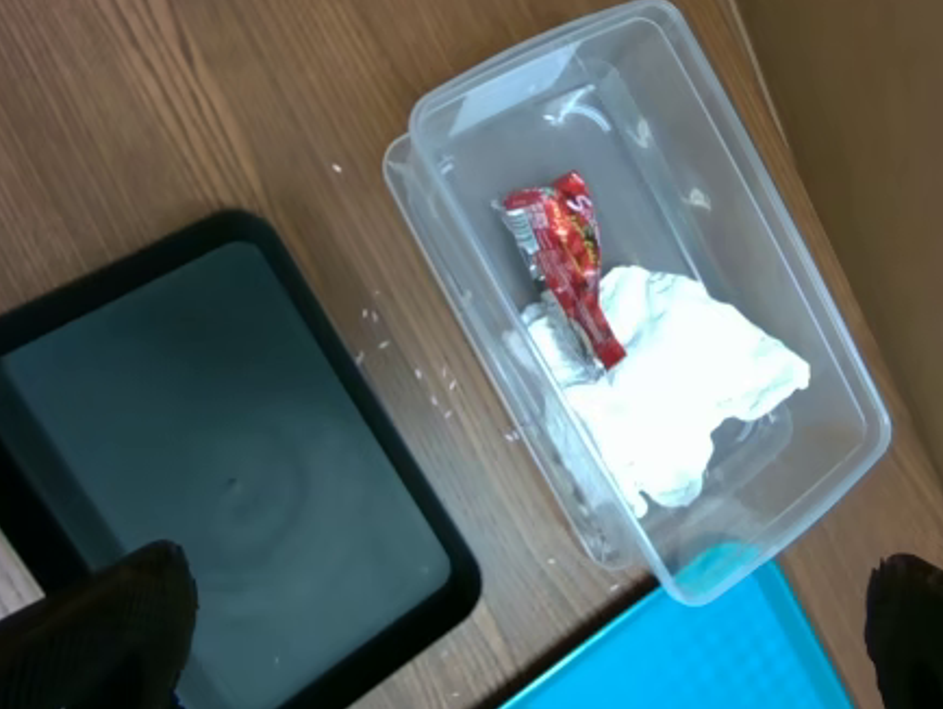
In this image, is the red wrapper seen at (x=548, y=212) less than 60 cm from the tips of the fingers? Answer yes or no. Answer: yes
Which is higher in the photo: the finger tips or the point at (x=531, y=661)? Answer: the finger tips
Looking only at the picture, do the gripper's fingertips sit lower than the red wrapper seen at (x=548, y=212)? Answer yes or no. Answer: yes
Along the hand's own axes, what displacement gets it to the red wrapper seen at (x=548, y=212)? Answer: right 0.8 cm, then down 6.1 cm, then forward 38.2 cm
